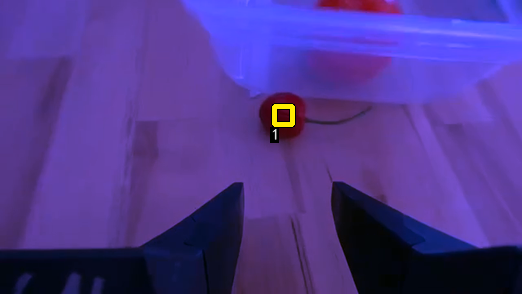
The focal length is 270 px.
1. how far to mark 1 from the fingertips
I'd put it at 5.0 cm.
